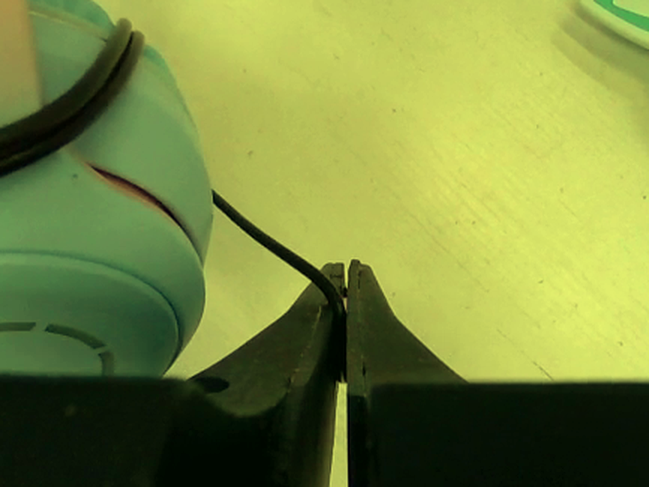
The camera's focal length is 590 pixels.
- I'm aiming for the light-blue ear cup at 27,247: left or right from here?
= left
